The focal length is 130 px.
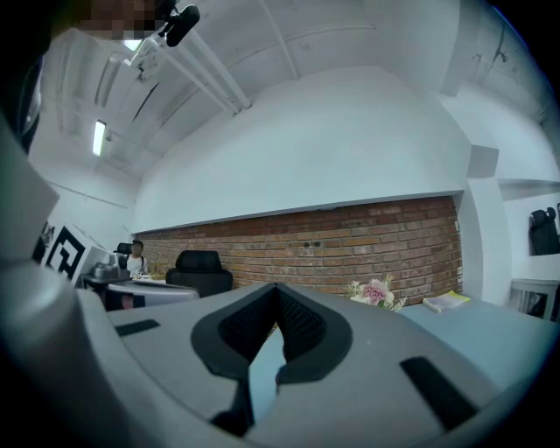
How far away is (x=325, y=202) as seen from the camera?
0.75 m

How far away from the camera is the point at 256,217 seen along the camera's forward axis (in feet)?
3.52

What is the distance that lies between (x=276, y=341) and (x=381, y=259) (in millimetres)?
732

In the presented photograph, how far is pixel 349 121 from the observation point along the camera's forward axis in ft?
2.59

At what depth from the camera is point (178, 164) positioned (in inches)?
67.14

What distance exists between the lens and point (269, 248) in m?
0.97

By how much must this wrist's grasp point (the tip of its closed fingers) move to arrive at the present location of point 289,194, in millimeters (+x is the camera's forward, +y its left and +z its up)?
(743, -79, 212)

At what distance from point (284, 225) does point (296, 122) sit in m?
0.88

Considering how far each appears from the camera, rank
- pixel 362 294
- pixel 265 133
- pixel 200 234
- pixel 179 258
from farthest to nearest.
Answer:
pixel 200 234
pixel 265 133
pixel 179 258
pixel 362 294

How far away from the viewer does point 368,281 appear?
66.8cm

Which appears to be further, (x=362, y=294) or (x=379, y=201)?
(x=379, y=201)

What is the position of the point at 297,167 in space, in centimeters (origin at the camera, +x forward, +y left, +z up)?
(86.8, -13.5, 35.4)

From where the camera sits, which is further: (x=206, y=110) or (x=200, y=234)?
(x=206, y=110)

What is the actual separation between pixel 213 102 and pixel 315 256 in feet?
7.80

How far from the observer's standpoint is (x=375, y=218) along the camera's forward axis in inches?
28.80

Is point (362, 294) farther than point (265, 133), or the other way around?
point (265, 133)

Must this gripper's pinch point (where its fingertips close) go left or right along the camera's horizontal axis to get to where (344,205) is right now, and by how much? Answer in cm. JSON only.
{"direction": "right", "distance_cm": 40.8}

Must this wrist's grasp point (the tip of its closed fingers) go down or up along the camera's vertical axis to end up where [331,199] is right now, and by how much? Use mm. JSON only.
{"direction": "up", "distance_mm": 165}

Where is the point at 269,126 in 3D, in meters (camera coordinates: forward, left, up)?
(1.082, 0.084, 0.862)

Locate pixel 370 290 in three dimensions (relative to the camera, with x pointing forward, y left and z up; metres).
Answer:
(0.302, -0.260, -0.200)

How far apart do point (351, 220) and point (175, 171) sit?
2410mm

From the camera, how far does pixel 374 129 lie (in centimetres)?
70.4

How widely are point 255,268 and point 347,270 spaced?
652 mm

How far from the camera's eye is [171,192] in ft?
5.21

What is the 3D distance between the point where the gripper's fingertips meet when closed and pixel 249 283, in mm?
997

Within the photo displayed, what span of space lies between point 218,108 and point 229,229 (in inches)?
73.68

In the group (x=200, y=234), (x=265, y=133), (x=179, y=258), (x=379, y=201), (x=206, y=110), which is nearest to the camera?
(x=379, y=201)
